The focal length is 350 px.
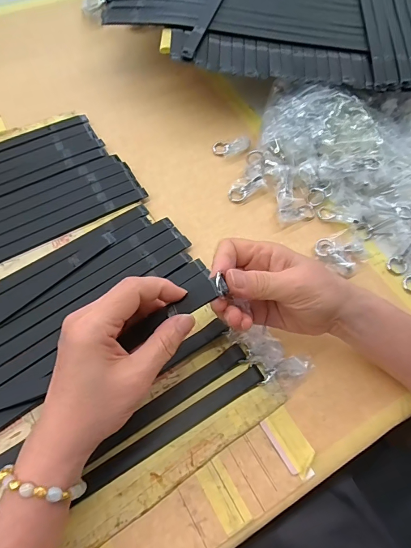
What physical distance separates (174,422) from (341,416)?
0.15 m

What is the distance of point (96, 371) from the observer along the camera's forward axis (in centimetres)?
22.2

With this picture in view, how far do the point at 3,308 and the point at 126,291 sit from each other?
18.4cm

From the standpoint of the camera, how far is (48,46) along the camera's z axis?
1.791 feet

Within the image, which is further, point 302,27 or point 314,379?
point 302,27

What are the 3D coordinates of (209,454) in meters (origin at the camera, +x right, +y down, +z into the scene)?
(0.003, 0.153, 0.295)

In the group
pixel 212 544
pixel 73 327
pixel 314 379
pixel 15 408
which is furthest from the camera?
pixel 314 379

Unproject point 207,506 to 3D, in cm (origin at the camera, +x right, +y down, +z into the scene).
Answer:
(0.1, 18.9, 28.2)

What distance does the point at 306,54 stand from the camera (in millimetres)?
460

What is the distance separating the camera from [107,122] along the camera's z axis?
467 millimetres

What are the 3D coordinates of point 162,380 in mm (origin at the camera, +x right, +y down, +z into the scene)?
(-40, 99, 321)

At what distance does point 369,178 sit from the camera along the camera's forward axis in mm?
435

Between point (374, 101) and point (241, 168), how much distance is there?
0.714ft

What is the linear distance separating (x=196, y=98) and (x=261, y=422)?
0.44 metres

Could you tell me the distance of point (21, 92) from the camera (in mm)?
499

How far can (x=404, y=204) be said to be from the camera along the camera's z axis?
42.0cm

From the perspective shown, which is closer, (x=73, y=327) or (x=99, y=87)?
(x=73, y=327)

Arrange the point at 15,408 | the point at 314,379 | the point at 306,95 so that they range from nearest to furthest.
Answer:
the point at 15,408 → the point at 314,379 → the point at 306,95

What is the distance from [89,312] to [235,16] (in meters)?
0.46

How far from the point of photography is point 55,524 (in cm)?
22.6

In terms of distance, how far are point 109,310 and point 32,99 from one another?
1.385 feet

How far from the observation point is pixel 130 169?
1.425 feet
